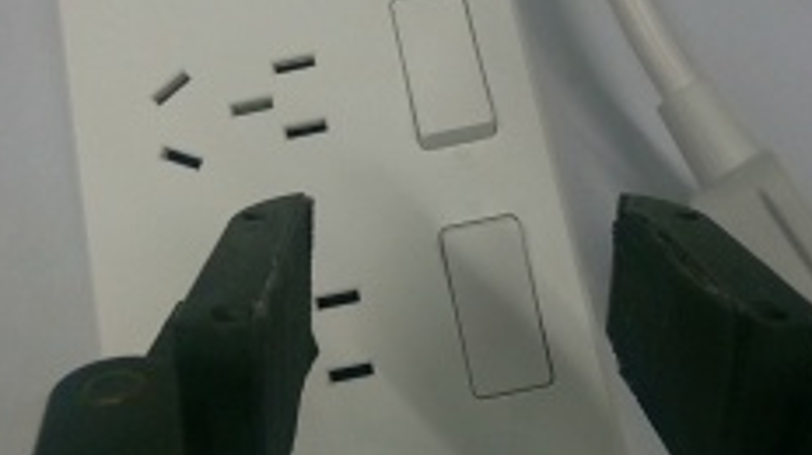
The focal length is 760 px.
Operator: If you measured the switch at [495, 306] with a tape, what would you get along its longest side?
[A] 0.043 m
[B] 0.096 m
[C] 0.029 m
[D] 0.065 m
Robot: [C]
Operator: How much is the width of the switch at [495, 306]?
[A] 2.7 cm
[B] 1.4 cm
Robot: [B]
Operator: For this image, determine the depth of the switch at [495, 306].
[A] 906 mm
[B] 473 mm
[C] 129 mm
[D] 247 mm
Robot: [C]
